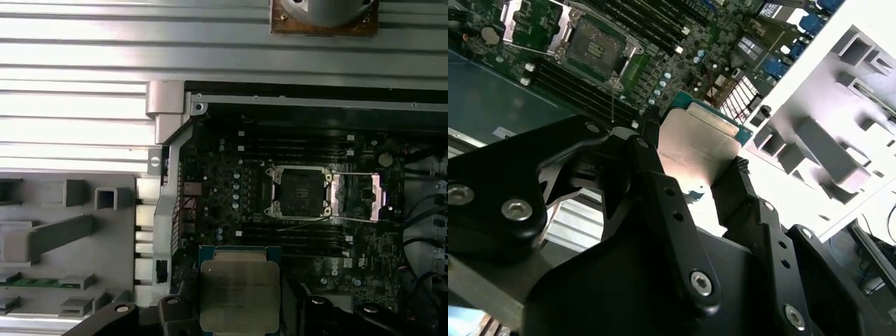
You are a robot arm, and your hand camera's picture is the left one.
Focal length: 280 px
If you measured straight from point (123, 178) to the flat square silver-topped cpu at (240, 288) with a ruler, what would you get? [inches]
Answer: roughly 12.2 in
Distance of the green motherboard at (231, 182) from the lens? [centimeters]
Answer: roughly 38.8 cm
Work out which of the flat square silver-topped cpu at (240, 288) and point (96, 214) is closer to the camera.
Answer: the flat square silver-topped cpu at (240, 288)
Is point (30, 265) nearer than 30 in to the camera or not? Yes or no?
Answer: yes
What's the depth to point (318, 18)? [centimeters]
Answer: roughly 38.5 cm
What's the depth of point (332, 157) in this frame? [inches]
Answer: roughly 15.1 in
